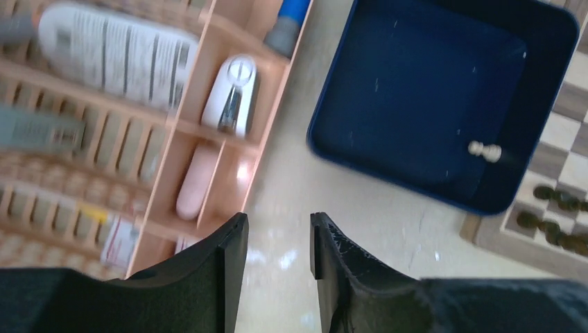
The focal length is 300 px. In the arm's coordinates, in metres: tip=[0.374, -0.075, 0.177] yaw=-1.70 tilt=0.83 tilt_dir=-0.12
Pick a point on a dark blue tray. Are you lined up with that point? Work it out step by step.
Dark blue tray: at (448, 71)
Where the gripper would land if lowered straight down: (292, 194)
Offset right in the image ≈ 0.155 m
Offset up in the image ≈ 0.124 m
Image right, in the arm's axes = (cos(yaw), sin(yaw)) = (cos(-1.70), sin(-1.70)) = (-0.129, -0.992)
Image up, in the arm's axes = (-sin(yaw), cos(yaw)) = (0.992, -0.129)
Move = offset right · image right + offset up · image up = 0.155 · (-0.129, -0.992) + 0.124 · (0.992, -0.129) = (0.103, -0.170) m
Target = tip + move = (0.374, -0.075) + (0.103, -0.170) = (0.477, -0.245) m
Distance to move = √(0.103² + (-0.170)²) = 0.199 m
Lined up (within 0.02 m)? 0.199 ≥ 0.02, so no
